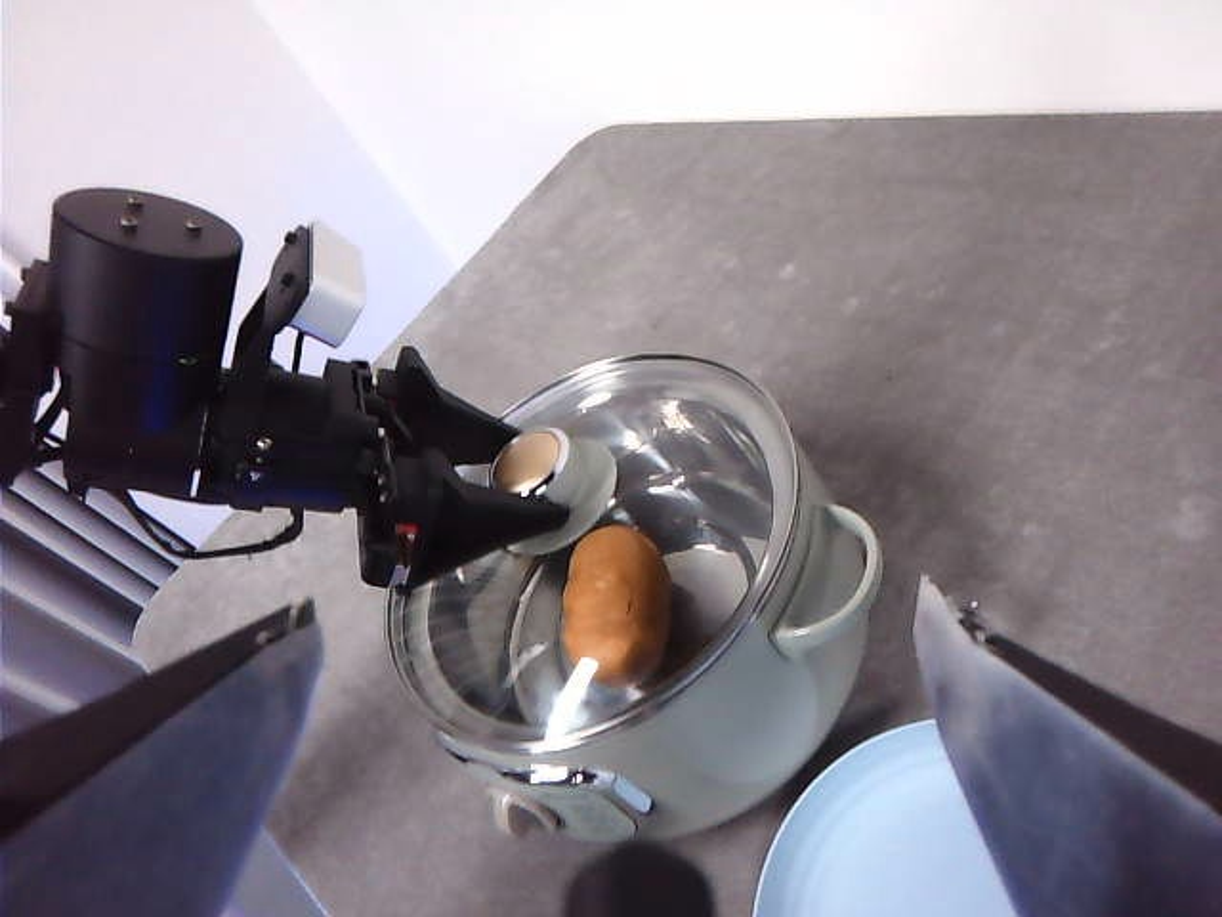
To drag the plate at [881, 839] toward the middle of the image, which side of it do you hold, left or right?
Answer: Left
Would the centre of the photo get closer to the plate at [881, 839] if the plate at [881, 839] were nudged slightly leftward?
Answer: Yes
